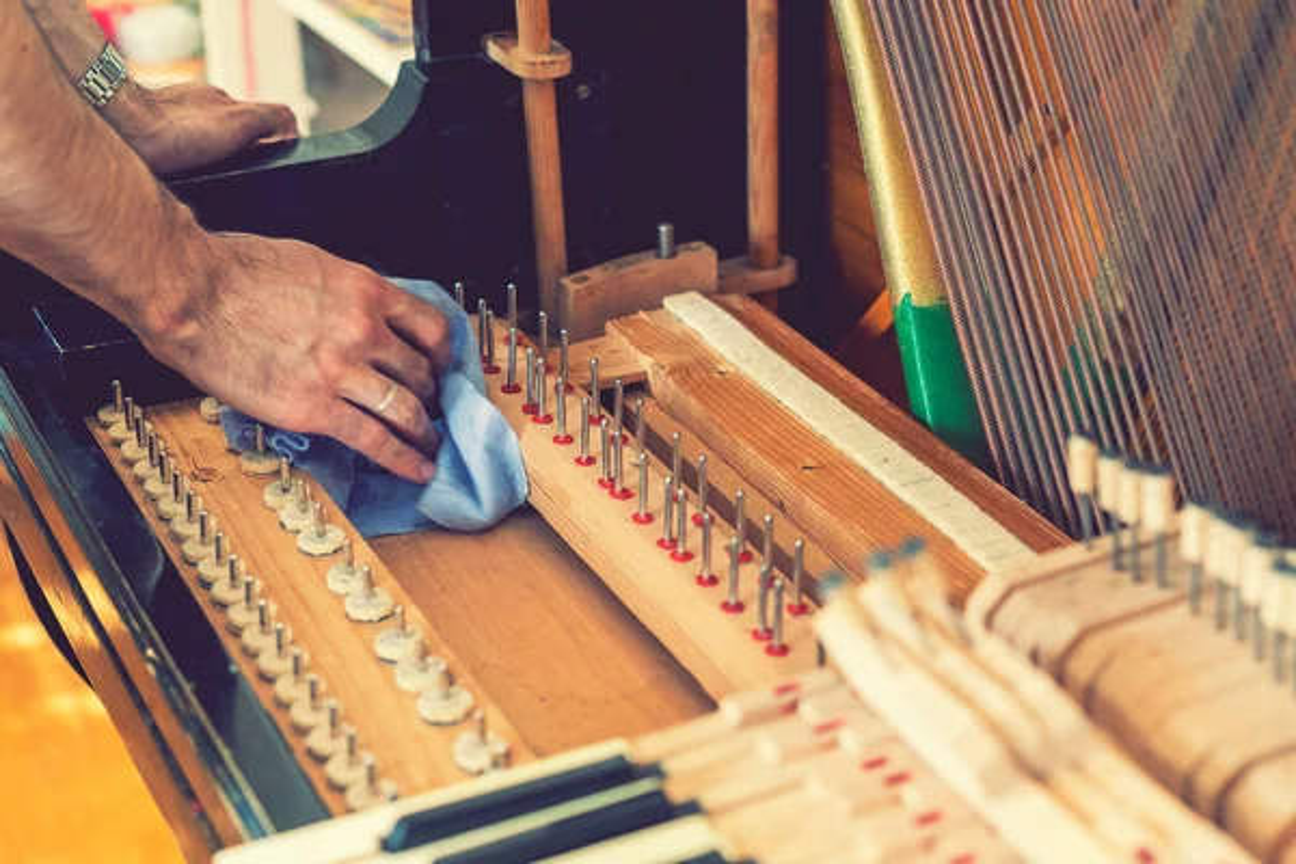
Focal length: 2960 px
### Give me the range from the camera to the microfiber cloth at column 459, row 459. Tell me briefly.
1.47 m, roughly.

